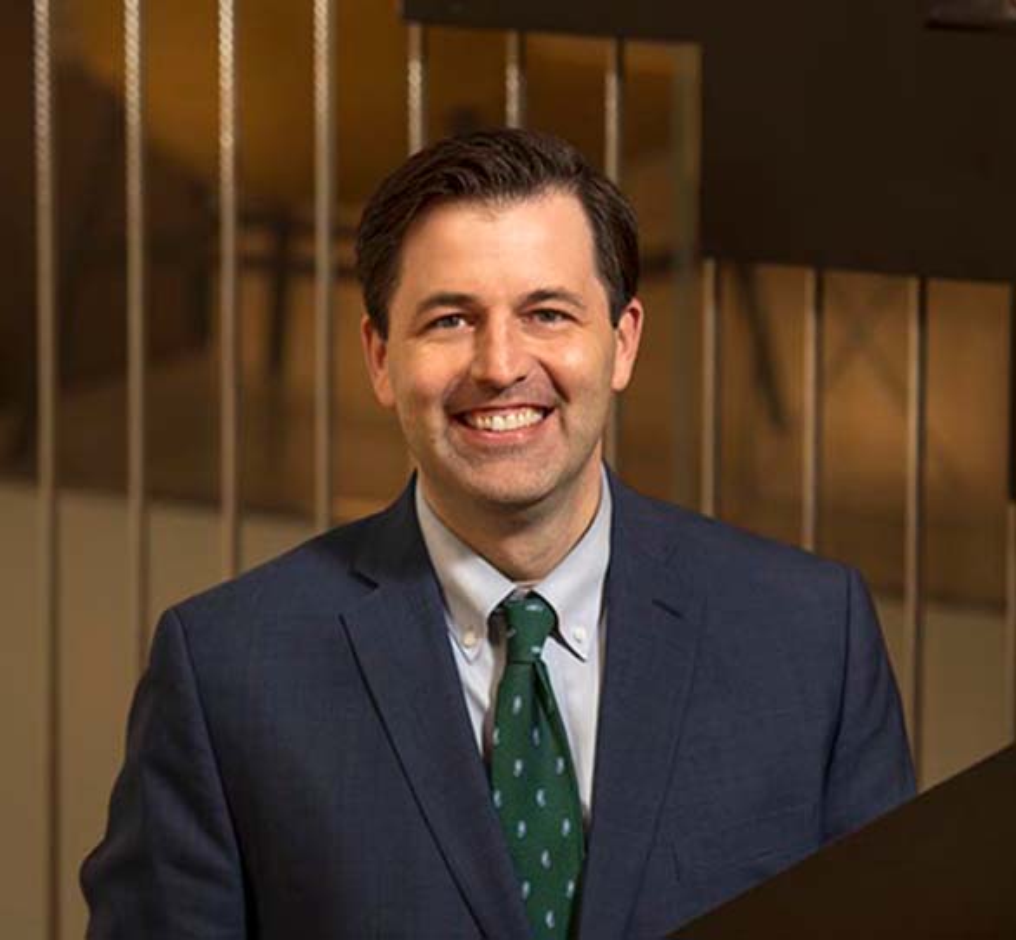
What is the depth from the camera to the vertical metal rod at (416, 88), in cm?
462.9
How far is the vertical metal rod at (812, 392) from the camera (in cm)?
461.4
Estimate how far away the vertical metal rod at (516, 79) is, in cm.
456.9
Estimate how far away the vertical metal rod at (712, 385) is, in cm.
466.2
